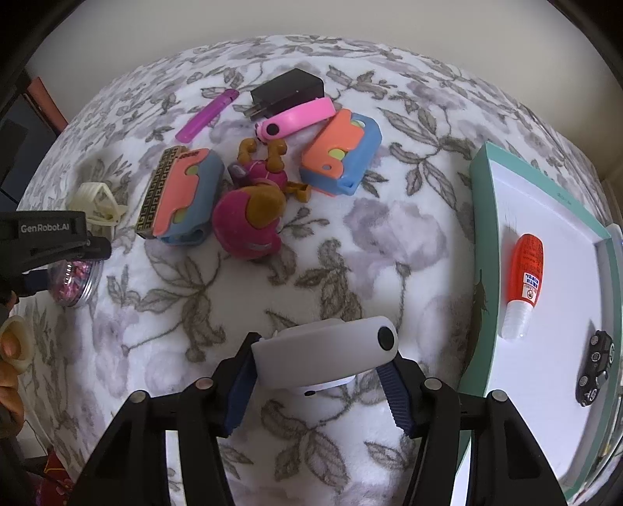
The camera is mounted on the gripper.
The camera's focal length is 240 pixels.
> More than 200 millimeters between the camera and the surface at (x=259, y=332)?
no
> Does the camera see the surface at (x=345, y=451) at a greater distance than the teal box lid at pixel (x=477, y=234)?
no
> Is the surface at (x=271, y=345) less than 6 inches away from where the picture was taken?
yes
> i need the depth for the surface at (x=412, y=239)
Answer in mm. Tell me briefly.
The depth of the surface at (x=412, y=239) is 139 millimeters.
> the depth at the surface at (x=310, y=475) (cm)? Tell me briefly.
From where the picture was taken, the surface at (x=310, y=475) is about 10.0 centimeters away.
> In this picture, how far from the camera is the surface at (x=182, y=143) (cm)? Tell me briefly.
Measured from the camera, the surface at (x=182, y=143) is 17.4 centimeters away.
